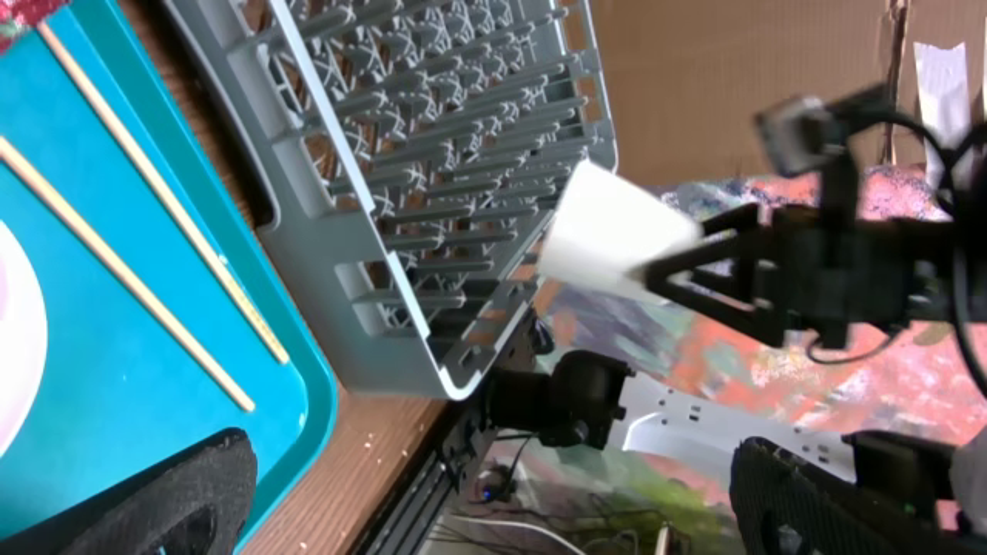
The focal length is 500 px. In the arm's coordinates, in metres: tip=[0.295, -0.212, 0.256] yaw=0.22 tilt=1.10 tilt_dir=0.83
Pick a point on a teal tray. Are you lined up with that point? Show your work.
Teal tray: at (131, 403)
Where the gripper would land if lowered straight down: (37, 372)
Offset right in the picture ≈ 0.048 m
Offset up in the picture ≈ -0.023 m
Picture right, in the arm's axes = (cos(yaw), sin(yaw)) = (cos(0.22), sin(0.22)) = (0.976, 0.218)
Picture up, in the arm's axes = (-sin(yaw), cos(yaw)) = (-0.218, 0.976)
Move = offset right × picture right + offset up × picture up = 0.048 × (0.976, 0.218) + (-0.023) × (-0.218, 0.976) = (0.052, -0.012) m
Goal = tip + move = (0.295, -0.212) + (0.052, -0.012) = (0.347, -0.224) m
Distance to move = √(0.052² + (-0.012)²) = 0.053 m
Lined up (within 0.02 m)? 0.053 ≥ 0.02, so no
